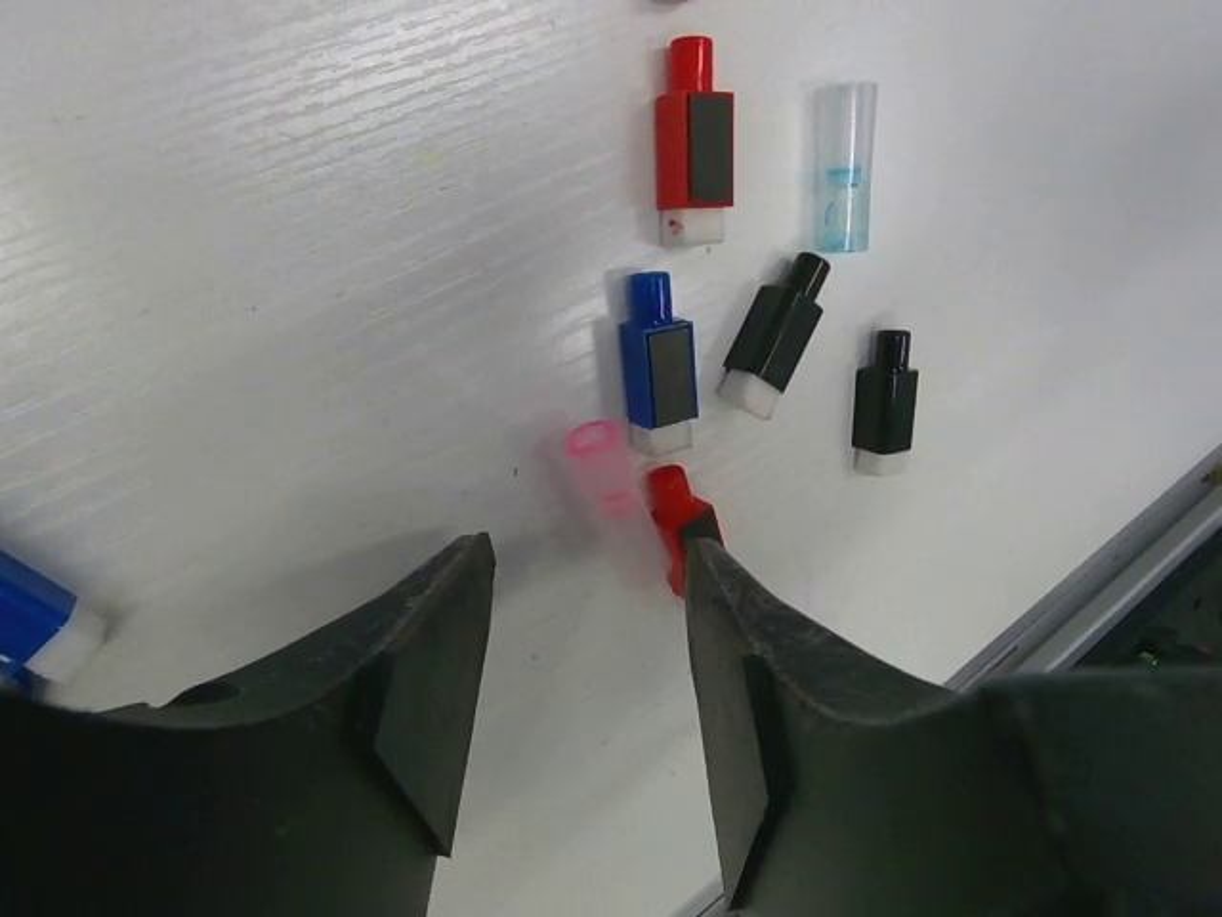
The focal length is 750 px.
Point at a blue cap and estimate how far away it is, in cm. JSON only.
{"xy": [652, 304], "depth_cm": 16.1}
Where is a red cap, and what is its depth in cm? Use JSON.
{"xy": [694, 48], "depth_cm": 14.9}
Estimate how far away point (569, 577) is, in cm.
17.7
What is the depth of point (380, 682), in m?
0.08
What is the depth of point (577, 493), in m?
0.17
